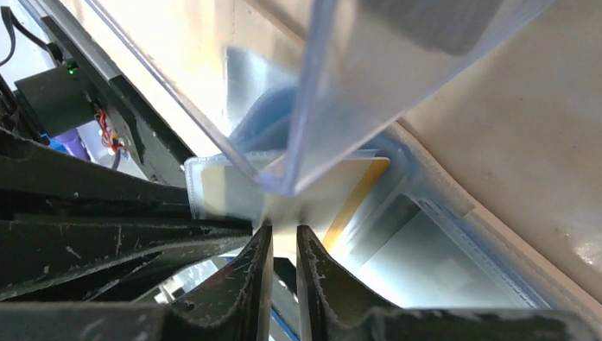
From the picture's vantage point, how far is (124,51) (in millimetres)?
272

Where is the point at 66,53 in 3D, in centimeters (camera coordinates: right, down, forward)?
(-24.5, -12.1, 38.4)

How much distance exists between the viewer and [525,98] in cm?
7.7

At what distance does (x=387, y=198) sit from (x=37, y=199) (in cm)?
9.7

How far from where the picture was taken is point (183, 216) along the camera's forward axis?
0.406 feet

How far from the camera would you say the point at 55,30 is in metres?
0.39

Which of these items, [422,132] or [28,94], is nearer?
[422,132]

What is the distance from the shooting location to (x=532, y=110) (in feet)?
0.25

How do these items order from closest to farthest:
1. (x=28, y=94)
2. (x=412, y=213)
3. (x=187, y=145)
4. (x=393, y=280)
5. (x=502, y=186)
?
(x=502, y=186) → (x=412, y=213) → (x=393, y=280) → (x=187, y=145) → (x=28, y=94)

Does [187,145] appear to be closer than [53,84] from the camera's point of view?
Yes

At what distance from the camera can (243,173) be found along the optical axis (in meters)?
0.12

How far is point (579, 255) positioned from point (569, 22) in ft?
0.17

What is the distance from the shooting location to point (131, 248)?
0.334ft

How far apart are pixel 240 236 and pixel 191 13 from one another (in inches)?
4.04

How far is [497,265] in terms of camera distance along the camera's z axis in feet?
0.33

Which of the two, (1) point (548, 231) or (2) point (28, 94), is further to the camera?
(2) point (28, 94)

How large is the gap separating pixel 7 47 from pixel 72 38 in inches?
14.39

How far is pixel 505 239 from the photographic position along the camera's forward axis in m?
0.10

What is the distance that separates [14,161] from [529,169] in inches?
4.68

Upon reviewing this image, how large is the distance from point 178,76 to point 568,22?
193mm

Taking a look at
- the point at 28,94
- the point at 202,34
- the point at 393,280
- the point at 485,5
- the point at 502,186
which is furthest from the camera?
the point at 28,94

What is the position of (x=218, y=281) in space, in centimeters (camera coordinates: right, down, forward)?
(-2.0, 2.7, 8.8)

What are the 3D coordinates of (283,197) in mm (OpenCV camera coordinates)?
(-6, 9, 128)
